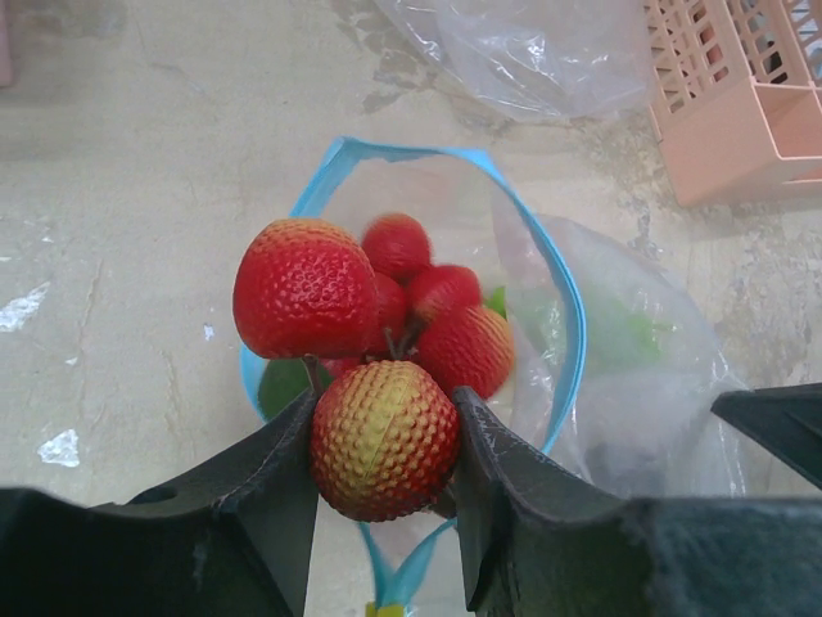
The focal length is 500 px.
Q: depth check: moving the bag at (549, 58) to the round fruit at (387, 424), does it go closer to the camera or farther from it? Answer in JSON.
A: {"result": "closer"}
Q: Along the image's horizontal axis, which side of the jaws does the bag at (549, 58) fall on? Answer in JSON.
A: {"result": "right"}
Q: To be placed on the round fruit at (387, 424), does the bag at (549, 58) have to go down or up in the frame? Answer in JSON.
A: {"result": "down"}
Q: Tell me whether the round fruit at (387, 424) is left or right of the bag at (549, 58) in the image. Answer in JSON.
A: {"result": "left"}
